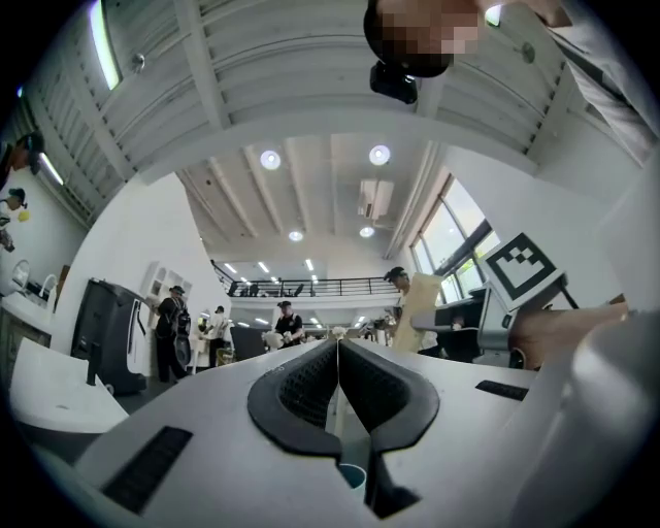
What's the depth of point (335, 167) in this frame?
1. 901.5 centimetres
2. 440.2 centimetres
2
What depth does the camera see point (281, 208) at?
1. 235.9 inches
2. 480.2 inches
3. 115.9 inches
1
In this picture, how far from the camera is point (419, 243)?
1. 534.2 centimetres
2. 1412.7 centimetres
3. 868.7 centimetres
1
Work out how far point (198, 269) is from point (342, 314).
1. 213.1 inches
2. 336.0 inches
1
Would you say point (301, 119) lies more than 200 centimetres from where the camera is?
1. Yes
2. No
2
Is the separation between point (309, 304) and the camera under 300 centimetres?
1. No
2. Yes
1
